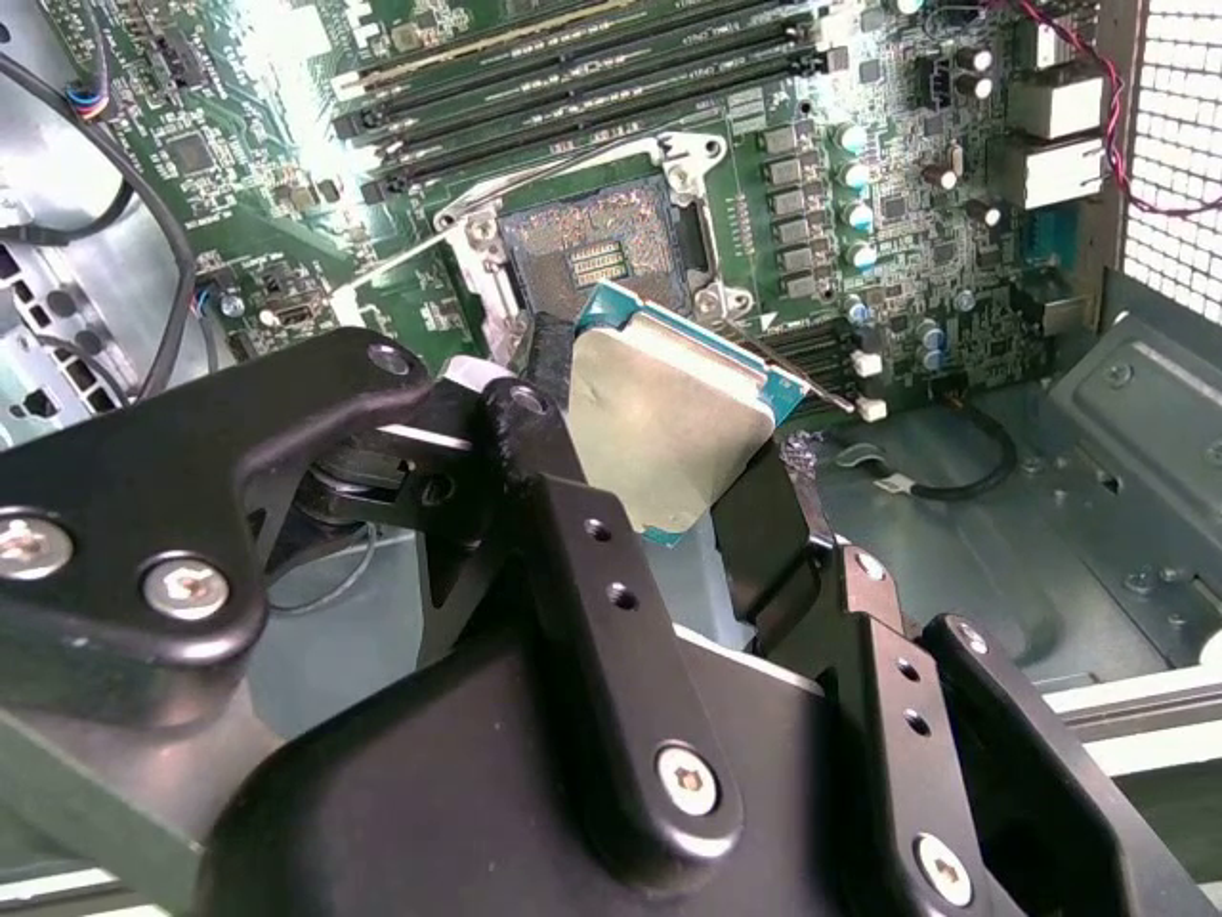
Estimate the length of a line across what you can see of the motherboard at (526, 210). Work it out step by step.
Physical span ≈ 30.8 cm
Opposite edges: (176, 210), (1075, 210)
Span in pixels = 1075 - 176 = 899 px
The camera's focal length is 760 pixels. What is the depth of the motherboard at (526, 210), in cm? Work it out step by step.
Depth = focal length · physical span / span in pixels = 760 · 30.8 / 899 = 26.0 cm
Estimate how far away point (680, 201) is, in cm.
25.8
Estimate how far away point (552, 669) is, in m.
0.07
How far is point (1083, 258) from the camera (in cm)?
25.5
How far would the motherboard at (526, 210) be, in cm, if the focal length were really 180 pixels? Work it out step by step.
Depth = focal length · physical span / span in pixels = 180 · 30.8 / 899 = 6.2 cm
